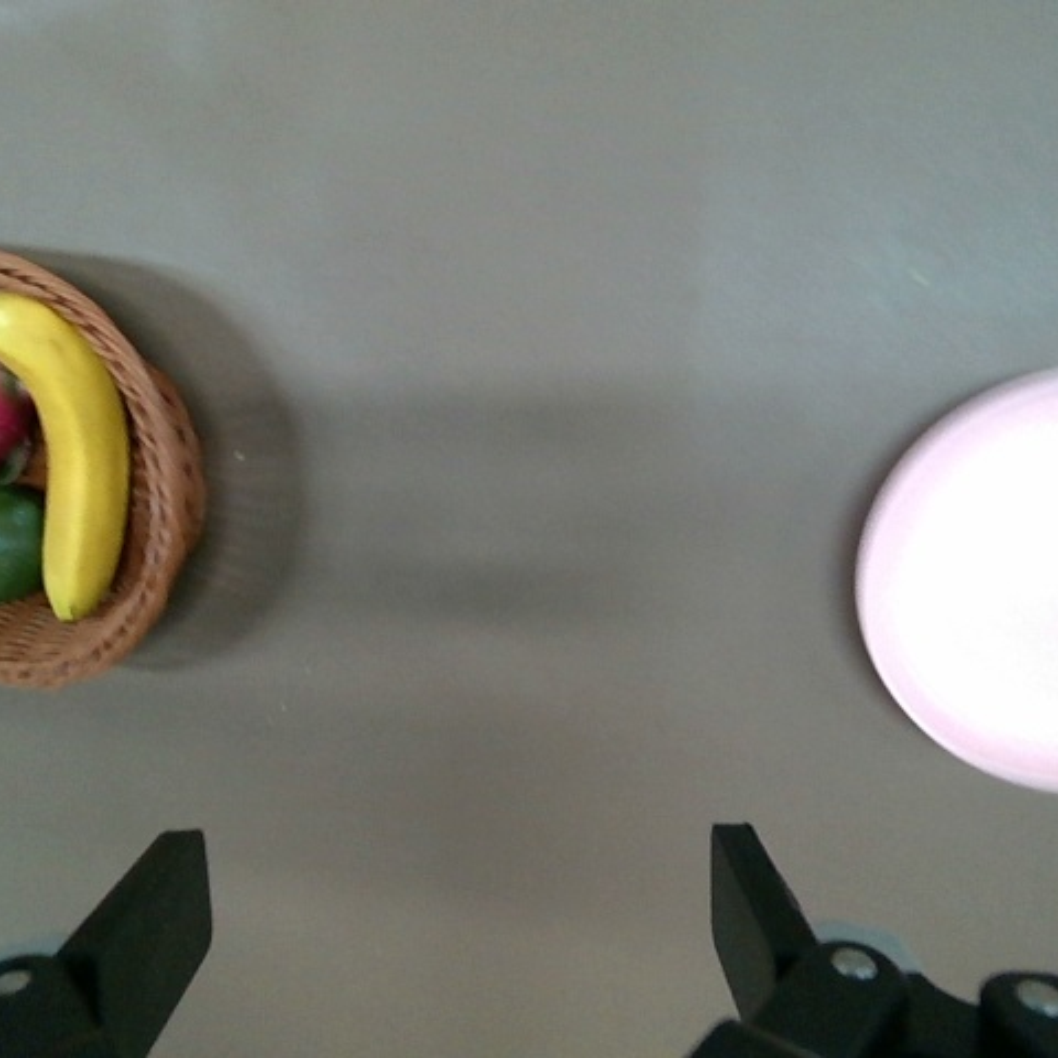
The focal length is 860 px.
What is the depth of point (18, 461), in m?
0.510
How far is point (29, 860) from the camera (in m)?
0.608
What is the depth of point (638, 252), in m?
0.422
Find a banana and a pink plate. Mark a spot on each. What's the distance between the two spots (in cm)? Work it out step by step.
Banana: pixel (38, 347), depth ~ 43.2 cm
Pink plate: pixel (1037, 585), depth ~ 40.3 cm
Difference in the image plane ~ 50.6 cm
Depth difference = 43.2 - 40.3 = 2.9 cm
Distance = sqrt(difference in the image plane**2 + depth difference**2) = sqrt(50.6**2 + 2.9**2) = 50.7 cm
